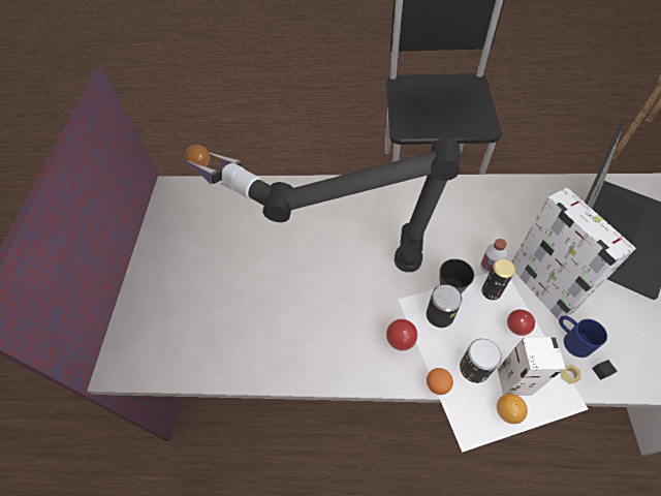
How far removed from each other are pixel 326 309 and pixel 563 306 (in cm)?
60.2

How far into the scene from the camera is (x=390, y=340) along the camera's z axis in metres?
1.097

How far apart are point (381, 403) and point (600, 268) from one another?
968 millimetres

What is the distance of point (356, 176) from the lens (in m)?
0.925

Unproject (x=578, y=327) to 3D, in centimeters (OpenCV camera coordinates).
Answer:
(62.0, 19.7, 110.9)

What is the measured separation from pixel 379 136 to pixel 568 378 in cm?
168.2

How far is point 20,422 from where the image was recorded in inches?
66.25

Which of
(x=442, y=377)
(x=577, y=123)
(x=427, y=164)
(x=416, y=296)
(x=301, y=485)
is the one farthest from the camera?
(x=577, y=123)

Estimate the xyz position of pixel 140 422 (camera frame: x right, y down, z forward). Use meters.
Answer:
(-0.595, 0.547, 1.396)

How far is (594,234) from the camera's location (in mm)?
941

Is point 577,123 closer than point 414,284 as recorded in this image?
No

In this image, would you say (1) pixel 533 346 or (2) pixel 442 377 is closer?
(1) pixel 533 346

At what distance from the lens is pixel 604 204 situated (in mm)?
1343

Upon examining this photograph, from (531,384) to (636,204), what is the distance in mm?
735

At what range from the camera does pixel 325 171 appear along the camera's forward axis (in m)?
2.314

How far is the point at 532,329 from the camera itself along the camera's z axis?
1102 millimetres

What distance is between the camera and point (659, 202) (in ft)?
4.390
